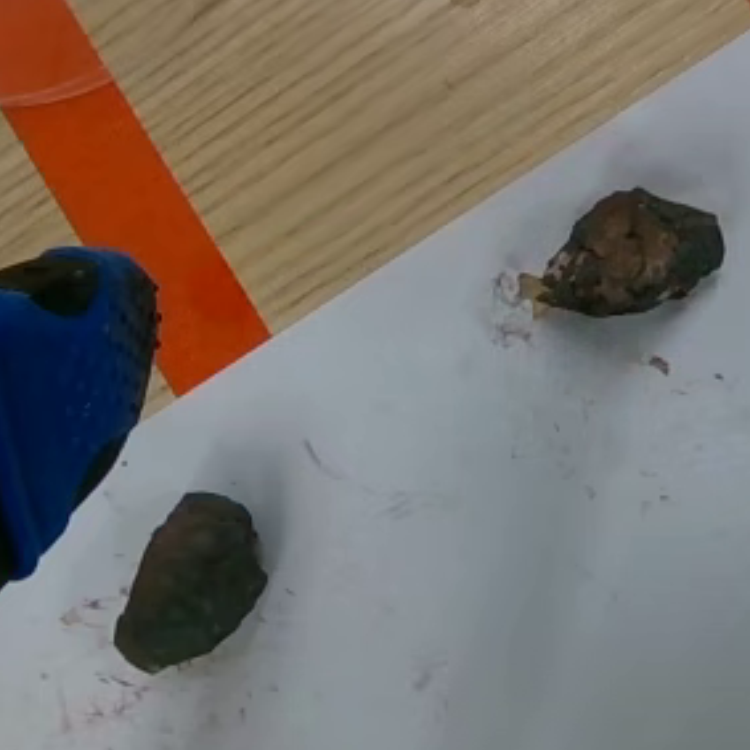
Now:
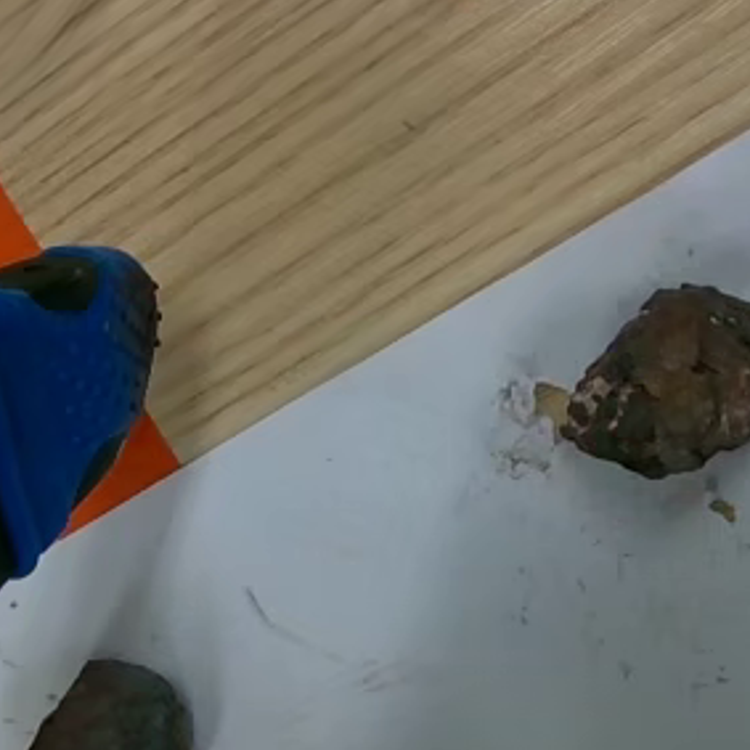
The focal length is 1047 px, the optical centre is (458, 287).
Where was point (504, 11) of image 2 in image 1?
[516, 3]
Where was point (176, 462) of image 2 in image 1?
[264, 336]
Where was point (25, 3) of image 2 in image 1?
out of view
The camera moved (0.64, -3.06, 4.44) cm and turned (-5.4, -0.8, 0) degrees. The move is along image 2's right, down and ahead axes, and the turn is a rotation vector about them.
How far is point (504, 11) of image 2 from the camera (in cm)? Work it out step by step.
In image 1: (516, 3)
Lens distortion: small
Without the rotation = (516, 3) rotated by (5.4, 0.8, 0) degrees = (533, -106)
Parallax in y = -106 - 11 = -117 px
Pixels from centre = -106 - 287 = -393 px
Depth = (focal length · move down - pixels from centre · move ahead) / parallax = (1047 · (-3.06) - (-393) · 4.44) / (-117) = (-3203.82 - (-1744.92)) / (-117) = -1458.9 / (-117) = 12.5 cm
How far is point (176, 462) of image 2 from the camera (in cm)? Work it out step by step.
In image 1: (264, 336)
Lens distortion: small
Without the rotation = (264, 336) rotated by (5.4, 0.8, 0) degrees = (279, 237)
Parallax in y = 237 - 462 = -225 px
Pixels from centre = 237 - 287 = -50 px
Depth = (focal length · move down - pixels from centre · move ahead) / parallax = (1047 · (-3.06) - (-50) · 4.44) / (-225) = (-3203.82 - (-222)) / (-225) = -2981.82 / (-225) = 13.3 cm
